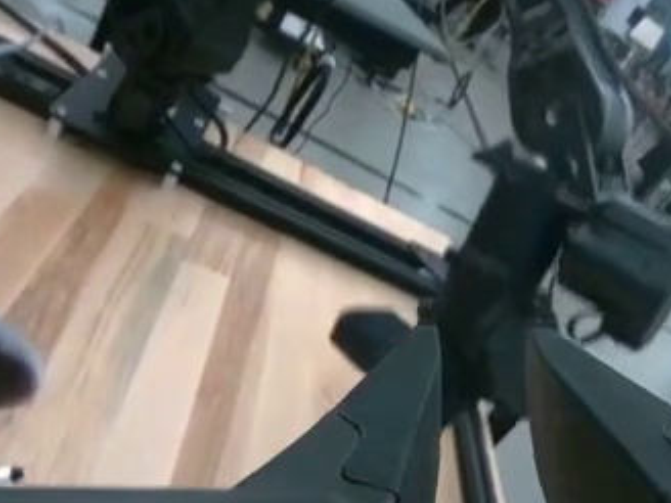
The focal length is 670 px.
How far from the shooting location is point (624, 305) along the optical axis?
1.144 ft

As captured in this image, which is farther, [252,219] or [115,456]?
[252,219]

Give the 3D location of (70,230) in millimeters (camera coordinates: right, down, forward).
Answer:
(-202, -17, 541)

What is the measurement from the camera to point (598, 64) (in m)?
0.359

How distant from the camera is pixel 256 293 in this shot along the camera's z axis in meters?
0.599

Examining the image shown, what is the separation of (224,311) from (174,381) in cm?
9.3

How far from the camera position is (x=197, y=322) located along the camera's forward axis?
53.2 centimetres

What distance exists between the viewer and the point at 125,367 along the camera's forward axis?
46.7cm

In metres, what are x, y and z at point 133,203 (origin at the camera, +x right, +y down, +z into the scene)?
(-0.174, -0.042, 0.607)

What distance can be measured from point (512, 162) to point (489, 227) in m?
0.041

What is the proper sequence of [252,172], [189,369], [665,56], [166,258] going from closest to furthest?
1. [189,369]
2. [166,258]
3. [252,172]
4. [665,56]

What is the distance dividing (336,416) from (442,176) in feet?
11.433

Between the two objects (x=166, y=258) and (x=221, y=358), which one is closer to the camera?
(x=221, y=358)

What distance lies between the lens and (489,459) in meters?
0.551

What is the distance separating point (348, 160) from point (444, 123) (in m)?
1.339

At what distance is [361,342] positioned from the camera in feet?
1.243

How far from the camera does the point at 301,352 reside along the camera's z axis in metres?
0.566

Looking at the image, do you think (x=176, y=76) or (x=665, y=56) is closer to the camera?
(x=176, y=76)

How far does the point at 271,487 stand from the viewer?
0.197 ft

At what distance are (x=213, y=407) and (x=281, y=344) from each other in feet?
0.326

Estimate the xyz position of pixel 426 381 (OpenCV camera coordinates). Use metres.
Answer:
(0.012, 0.016, 0.083)

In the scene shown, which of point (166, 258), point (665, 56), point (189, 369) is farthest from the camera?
point (665, 56)

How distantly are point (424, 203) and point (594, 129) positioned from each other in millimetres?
2776
